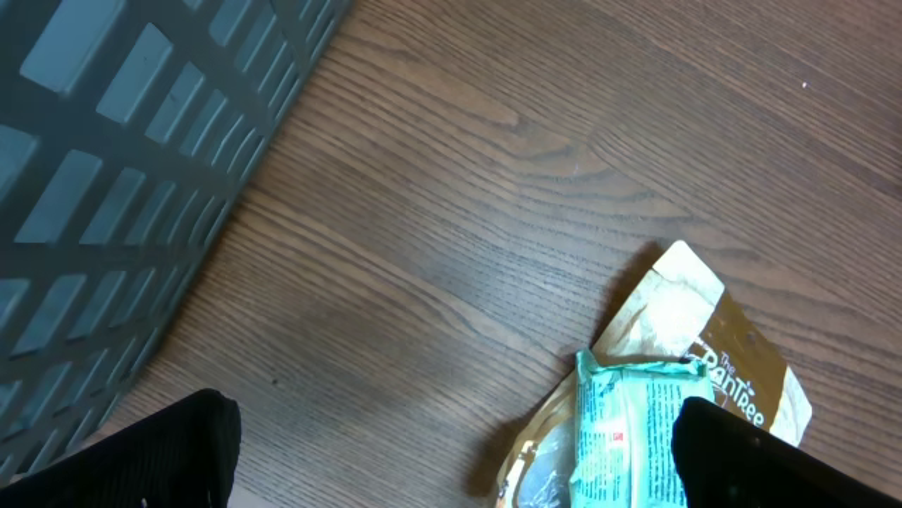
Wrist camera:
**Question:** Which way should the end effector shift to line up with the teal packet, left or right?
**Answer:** right

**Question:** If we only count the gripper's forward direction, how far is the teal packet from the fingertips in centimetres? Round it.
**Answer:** 12

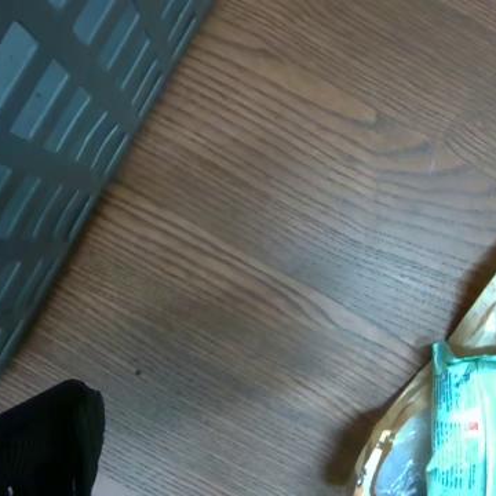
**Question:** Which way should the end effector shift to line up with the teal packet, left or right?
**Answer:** right

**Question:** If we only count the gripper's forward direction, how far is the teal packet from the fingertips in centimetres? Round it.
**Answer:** 12

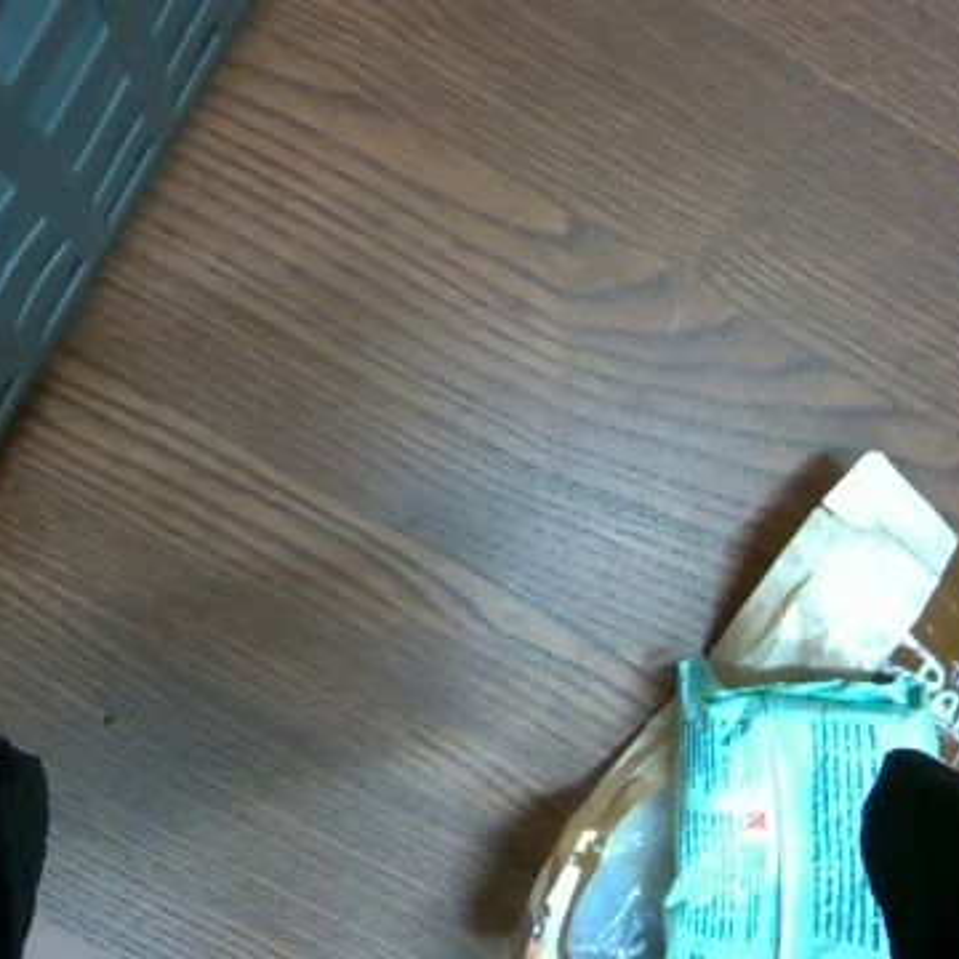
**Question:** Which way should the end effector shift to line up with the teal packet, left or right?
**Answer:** right

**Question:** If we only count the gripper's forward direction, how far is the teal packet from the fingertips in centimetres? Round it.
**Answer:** 12

